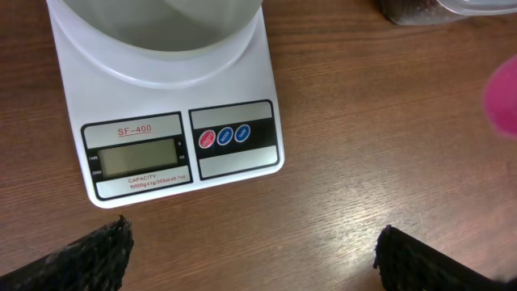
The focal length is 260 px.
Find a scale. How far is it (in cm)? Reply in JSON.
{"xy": [174, 117], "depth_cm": 19.8}
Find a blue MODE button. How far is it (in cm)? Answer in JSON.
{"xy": [224, 134], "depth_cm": 21.0}
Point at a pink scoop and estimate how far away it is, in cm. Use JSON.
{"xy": [502, 86], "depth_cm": 13.3}
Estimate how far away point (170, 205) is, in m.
0.215
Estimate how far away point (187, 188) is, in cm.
20.5
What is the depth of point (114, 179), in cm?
18.9
